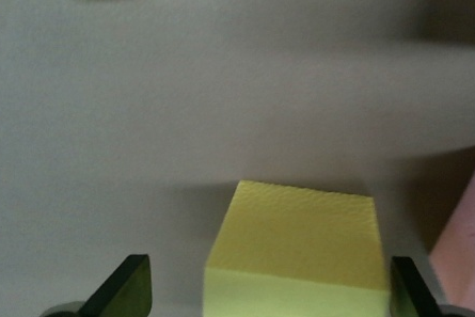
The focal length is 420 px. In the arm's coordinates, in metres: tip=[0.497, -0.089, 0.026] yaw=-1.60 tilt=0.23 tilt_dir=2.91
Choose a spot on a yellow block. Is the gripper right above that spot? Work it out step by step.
Yellow block: pixel (296, 280)
Where the gripper would land: (269, 280)
Error right in the picture ~ 0.011 m
Error up in the picture ~ 0.021 m
Picture right, in the arm's axes = (cos(yaw), sin(yaw)) = (cos(-1.60), sin(-1.60)) = (-0.029, -1.000)
Picture up, in the arm's axes = (-sin(yaw), cos(yaw)) = (1.000, -0.029)
Move = error right * picture right + error up * picture up = 0.011 * (-0.029, -1.000) + 0.021 * (1.000, -0.029) = (0.021, -0.012) m
Goal = tip + move = (0.497, -0.089) + (0.021, -0.012) = (0.518, -0.101) m
Distance to move = sqrt(0.021**2 + (-0.012)**2) = 0.024 m
Lined up (within 0.02 m)? 0.024 >= 0.02, so no
